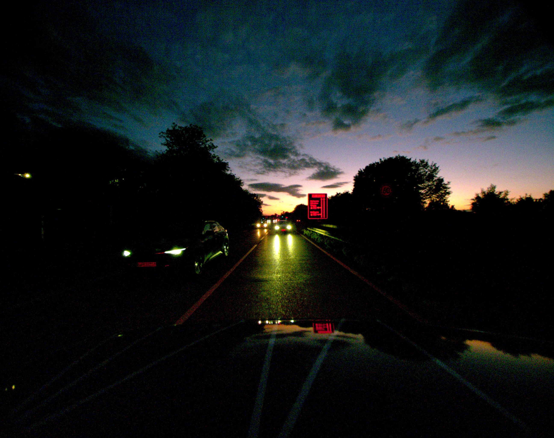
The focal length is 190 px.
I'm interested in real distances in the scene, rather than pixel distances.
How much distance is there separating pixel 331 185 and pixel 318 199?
2347 mm

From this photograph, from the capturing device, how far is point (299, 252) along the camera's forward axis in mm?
9940

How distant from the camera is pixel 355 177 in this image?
38856mm

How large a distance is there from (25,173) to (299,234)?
30.9 metres

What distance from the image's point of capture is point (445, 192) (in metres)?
25.7

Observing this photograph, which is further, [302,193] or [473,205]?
[473,205]

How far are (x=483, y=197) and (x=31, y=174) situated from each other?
59175 mm

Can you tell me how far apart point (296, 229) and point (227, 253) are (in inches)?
871

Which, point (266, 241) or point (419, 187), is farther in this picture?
point (419, 187)

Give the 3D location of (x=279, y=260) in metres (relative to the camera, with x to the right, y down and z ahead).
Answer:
(0.06, 1.61, 8.00)

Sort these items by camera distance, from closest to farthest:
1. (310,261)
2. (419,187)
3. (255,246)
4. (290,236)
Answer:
(310,261)
(255,246)
(290,236)
(419,187)

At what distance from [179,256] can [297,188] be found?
21.2m

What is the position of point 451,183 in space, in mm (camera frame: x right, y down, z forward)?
(23497, -5111, 26358)

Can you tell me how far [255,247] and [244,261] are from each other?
3.57 metres

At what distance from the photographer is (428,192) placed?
26.1 m

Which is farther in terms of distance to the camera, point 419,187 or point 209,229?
point 419,187

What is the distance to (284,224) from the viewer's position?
946 inches

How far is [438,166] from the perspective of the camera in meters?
27.6

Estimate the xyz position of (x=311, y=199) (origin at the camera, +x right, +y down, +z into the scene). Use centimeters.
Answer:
(429, -283, 2500)

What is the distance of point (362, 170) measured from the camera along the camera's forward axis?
36705 millimetres

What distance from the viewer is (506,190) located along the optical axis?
27151 mm

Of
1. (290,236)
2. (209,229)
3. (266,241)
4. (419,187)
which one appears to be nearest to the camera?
(209,229)

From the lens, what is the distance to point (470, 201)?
29.7m
